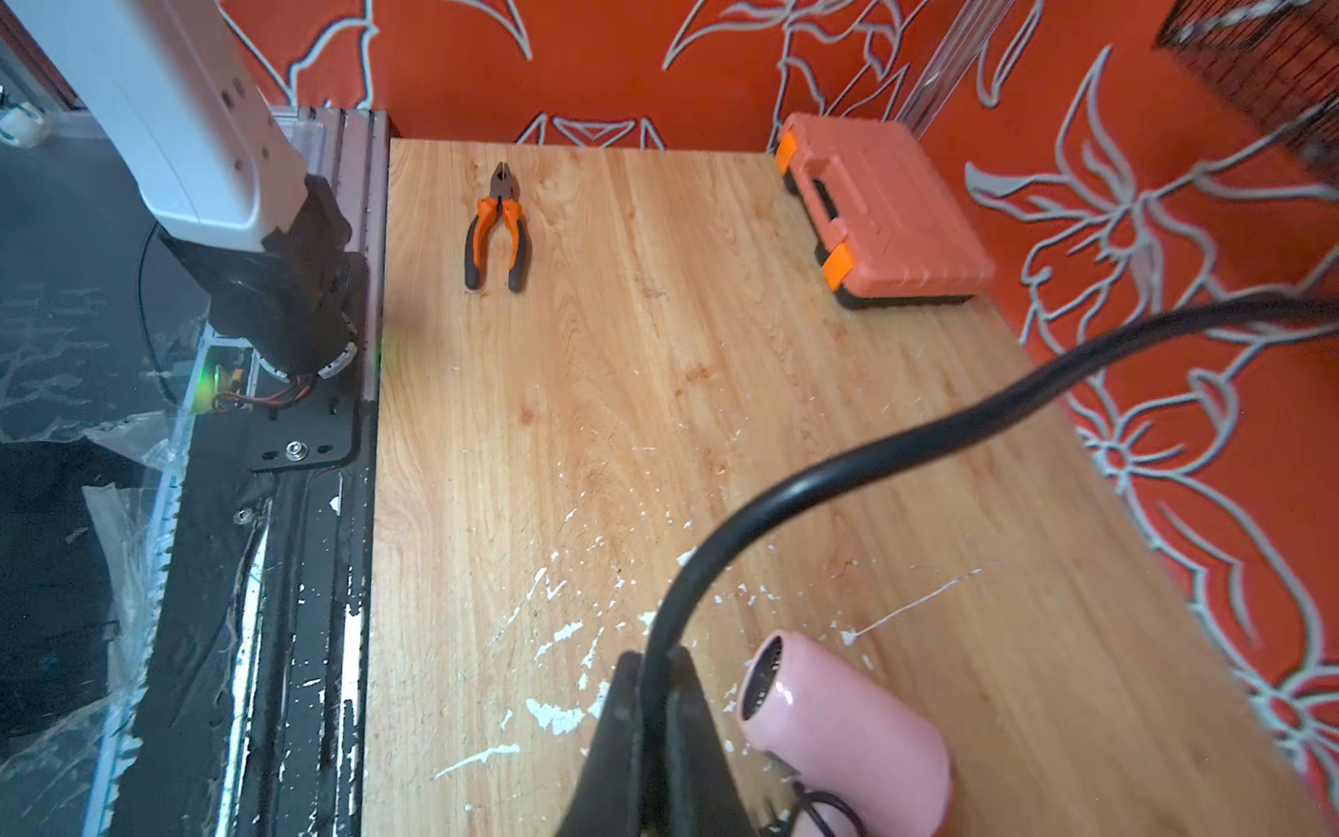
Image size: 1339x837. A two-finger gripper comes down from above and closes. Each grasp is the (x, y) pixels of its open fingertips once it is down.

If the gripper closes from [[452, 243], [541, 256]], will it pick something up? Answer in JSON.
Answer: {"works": true}

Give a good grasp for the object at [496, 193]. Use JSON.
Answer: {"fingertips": [[467, 223], [535, 233]]}

